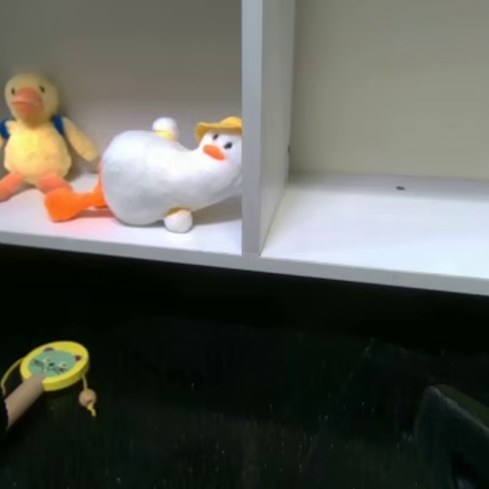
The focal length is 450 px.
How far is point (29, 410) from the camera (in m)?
0.314
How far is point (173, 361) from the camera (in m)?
0.353
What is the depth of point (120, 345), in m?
0.373
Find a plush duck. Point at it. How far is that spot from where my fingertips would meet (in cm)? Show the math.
Where the fingertips would meet: at (217, 385), depth ≈ 9.9 cm
Plush duck: at (35, 131), depth ≈ 44.1 cm
Ahead = object depth - fingertip depth = 44.1 - 9.9 = 34.2 cm
Right of the fingertips ≈ -18.0 cm
Down from the fingertips ≈ -14.8 cm
Distance = √(ahead² + right² + down²) = √(34.2² + (-18.0)² + (-14.8)²) = 41.4 cm
